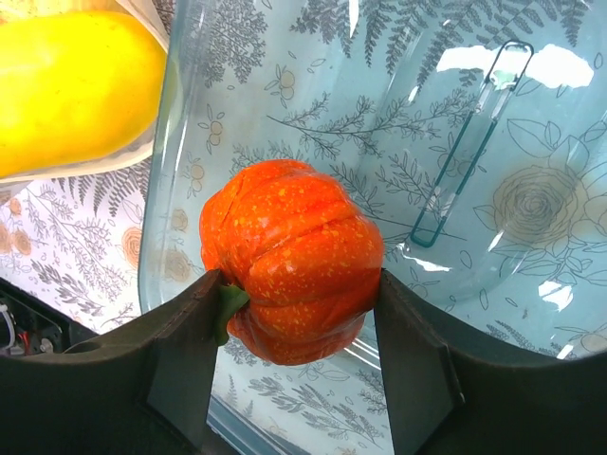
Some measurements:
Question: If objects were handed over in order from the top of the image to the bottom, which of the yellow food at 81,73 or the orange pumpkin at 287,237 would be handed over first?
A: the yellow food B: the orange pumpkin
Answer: A

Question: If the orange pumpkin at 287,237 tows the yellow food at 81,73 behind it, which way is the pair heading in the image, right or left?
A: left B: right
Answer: B

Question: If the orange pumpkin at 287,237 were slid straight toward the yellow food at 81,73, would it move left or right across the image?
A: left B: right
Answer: A

